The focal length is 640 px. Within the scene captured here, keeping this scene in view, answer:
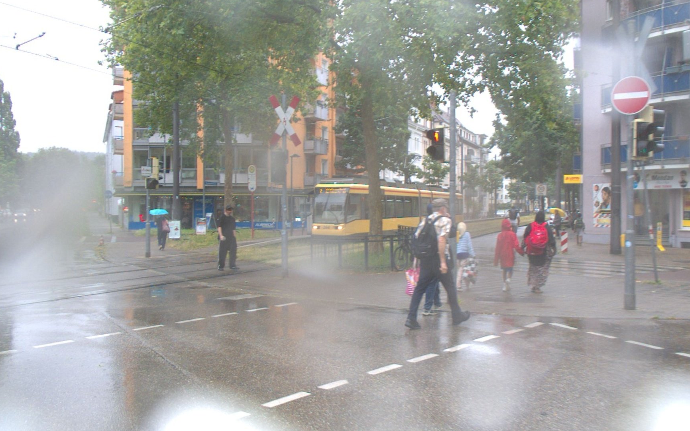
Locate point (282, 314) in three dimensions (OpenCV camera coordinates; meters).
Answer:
(-1.00, 1.50, 10.29)

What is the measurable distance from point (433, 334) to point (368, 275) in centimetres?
839

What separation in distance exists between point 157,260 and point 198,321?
14580mm

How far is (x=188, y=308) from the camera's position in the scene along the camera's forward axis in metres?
11.2

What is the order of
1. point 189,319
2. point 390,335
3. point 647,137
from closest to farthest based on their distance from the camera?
point 390,335 → point 189,319 → point 647,137

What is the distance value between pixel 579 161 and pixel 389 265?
777 centimetres

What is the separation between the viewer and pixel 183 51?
55.3ft

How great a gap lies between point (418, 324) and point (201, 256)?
17248mm

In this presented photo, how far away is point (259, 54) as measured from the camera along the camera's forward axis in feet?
53.1

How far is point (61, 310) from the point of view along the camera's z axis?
33.0m

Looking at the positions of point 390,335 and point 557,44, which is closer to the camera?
point 390,335

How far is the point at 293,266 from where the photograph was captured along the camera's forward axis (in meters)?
19.5

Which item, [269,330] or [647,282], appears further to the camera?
[647,282]

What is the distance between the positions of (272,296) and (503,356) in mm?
4740

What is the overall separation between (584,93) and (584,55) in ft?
1.92

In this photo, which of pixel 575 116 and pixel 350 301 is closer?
pixel 575 116

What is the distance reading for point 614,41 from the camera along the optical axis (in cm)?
1045

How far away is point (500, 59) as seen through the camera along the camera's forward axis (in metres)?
17.8

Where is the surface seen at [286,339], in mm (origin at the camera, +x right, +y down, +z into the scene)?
(-749, 1503, 8187)

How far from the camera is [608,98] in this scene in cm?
1067

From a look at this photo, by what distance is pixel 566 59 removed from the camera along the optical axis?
35.3ft

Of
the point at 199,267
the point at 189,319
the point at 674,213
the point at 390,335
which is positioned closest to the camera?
the point at 390,335

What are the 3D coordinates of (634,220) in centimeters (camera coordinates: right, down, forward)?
(1357, 21, 3004)
